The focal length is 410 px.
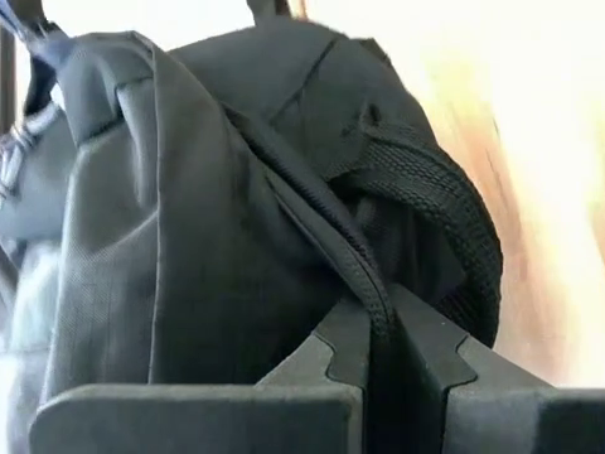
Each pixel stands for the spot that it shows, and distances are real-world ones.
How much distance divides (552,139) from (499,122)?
0.074 feet

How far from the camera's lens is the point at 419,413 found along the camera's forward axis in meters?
0.071

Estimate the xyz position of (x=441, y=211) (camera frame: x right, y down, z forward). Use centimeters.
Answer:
(3.5, -0.4, 10.1)

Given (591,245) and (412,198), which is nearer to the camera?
(412,198)

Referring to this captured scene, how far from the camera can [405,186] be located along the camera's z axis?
10.4cm

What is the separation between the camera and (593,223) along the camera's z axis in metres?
0.144

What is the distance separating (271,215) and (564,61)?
137 millimetres

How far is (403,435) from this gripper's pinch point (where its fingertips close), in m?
0.035

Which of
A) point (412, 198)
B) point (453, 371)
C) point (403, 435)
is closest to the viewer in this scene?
point (453, 371)

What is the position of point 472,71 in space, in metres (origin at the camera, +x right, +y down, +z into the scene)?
(0.076, -0.070, 0.177)

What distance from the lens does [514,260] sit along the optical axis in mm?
160

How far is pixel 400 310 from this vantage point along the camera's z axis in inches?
3.36

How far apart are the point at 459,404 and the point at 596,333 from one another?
0.125 metres

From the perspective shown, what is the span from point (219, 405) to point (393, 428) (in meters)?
0.059

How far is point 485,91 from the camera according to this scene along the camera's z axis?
17.2 centimetres

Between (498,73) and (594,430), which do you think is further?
(498,73)

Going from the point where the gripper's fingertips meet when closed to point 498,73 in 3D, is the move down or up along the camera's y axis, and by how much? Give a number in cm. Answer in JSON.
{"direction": "up", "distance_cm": 8.7}

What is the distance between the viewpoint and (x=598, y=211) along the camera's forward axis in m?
0.143

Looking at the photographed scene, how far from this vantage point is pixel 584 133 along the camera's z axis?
148mm

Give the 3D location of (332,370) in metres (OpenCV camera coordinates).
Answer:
(0.005, 0.021, 0.061)

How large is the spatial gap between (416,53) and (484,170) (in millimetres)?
69

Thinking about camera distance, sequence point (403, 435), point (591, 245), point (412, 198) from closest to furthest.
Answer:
point (403, 435) < point (412, 198) < point (591, 245)

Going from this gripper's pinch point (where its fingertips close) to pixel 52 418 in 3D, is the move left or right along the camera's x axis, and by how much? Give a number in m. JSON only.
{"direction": "left", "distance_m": 0.042}

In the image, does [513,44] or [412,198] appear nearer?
[412,198]

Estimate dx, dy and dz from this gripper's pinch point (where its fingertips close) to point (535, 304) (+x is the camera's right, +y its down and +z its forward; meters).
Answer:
(0.072, 0.011, 0.046)

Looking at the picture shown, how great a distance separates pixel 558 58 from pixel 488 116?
34 millimetres

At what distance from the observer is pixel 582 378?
14.2 centimetres
